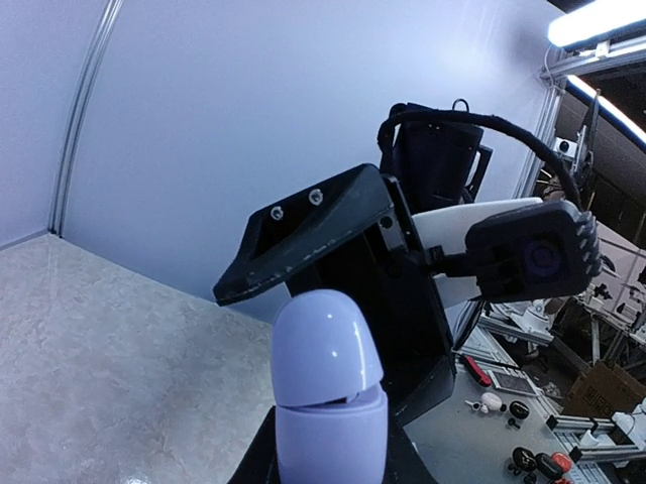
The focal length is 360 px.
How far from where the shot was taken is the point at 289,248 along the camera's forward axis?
116 mm

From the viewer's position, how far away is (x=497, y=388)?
72.5cm

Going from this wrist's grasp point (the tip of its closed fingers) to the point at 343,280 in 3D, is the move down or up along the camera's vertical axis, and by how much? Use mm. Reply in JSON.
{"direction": "up", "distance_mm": 33}

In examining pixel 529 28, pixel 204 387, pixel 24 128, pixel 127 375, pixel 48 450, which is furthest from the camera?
pixel 529 28

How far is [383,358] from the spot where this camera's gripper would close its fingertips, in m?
0.080

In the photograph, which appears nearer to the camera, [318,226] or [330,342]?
[330,342]

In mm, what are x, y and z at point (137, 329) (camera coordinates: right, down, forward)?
(-301, 140, 513)

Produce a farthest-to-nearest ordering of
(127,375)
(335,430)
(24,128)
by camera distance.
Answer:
(24,128) > (127,375) > (335,430)

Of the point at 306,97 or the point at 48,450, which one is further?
the point at 306,97

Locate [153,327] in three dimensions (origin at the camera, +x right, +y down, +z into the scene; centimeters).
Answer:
(-28.4, 14.1, 53.9)

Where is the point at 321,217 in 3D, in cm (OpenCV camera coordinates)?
(-0.1, -0.9, 12.7)

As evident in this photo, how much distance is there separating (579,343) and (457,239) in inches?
168.49

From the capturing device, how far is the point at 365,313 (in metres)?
0.169

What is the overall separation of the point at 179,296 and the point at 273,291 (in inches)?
7.89

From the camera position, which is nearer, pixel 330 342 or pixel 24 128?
pixel 330 342

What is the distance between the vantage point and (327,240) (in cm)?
12.4

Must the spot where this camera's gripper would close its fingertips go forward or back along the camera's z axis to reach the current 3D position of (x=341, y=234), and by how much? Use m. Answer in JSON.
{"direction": "forward", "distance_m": 0.033}

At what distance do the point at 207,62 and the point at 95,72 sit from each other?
291 mm

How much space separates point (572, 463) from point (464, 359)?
381 millimetres

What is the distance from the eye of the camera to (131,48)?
2.105 feet

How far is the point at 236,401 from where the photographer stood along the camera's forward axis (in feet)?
1.489

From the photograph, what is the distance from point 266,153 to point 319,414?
0.685 meters

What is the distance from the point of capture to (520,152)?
0.697 meters

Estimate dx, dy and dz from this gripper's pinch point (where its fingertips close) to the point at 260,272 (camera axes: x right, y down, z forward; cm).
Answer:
(-2.0, -4.2, 1.3)

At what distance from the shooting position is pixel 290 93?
26.59 inches

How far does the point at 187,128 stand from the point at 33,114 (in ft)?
1.144

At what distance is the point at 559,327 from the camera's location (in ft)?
11.856
